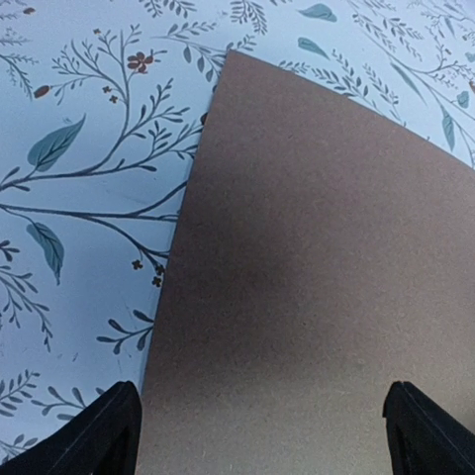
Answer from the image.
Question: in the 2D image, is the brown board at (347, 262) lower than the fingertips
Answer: No.

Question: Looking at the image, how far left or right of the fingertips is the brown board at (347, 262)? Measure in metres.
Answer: Right 0.043 meters.

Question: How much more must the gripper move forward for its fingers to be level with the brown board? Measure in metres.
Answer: 0.083 meters.

